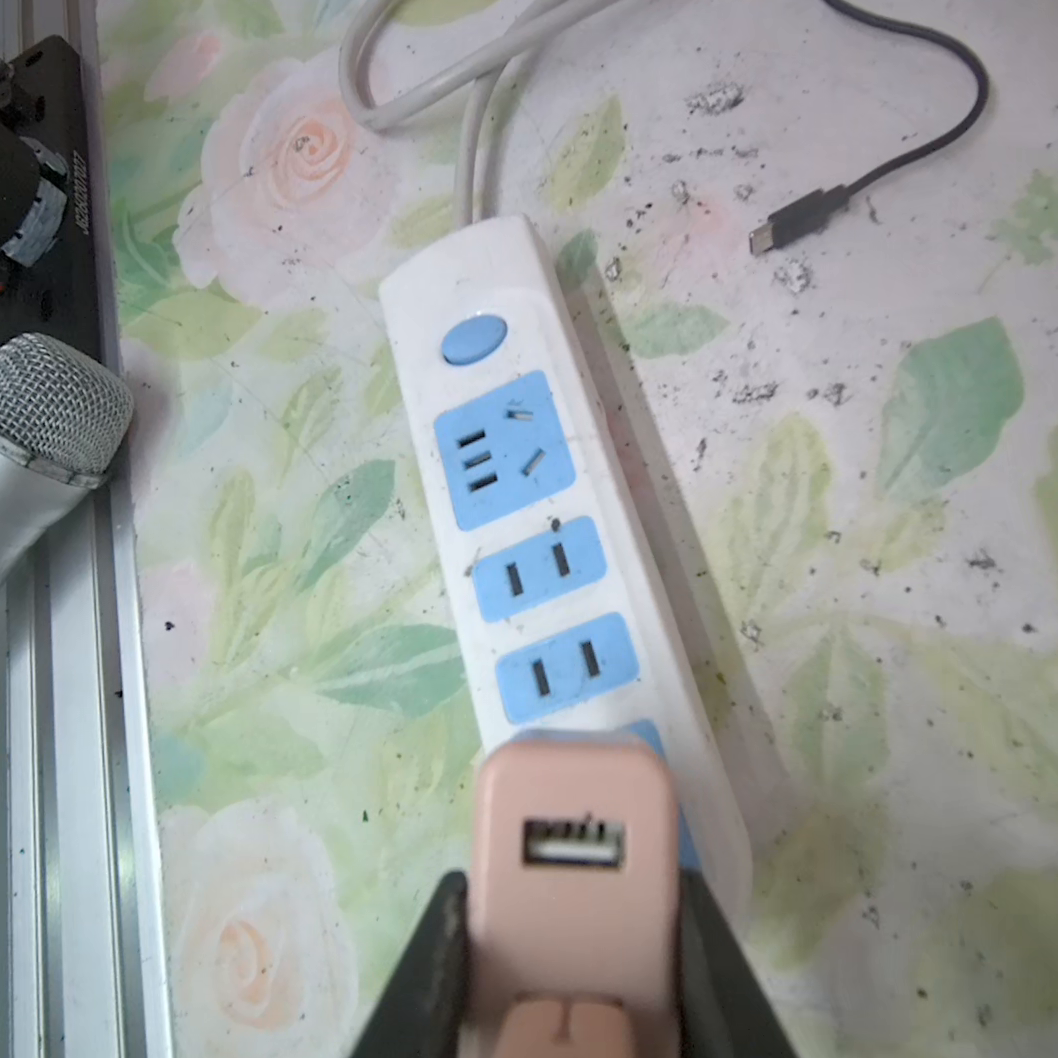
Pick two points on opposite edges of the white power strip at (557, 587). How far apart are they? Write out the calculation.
Physical size ≈ 5.1 cm
Edge pixels: (456, 622), (650, 556)
Size in the image = sqrt((650 - 456)^2 + (622 - 556)^2) = 205 px
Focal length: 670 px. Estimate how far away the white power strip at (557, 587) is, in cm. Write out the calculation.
Distance from the camera = focal length * physical size / size in the image = 670 * 5.1 / 205 = 16.7 cm
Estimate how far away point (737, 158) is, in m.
0.215
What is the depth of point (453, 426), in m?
0.184
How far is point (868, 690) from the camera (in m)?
0.166
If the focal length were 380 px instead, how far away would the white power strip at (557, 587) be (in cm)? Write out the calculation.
Distance from the camera = focal length * physical size / size in the image = 380 * 5.1 / 205 = 9.5 cm
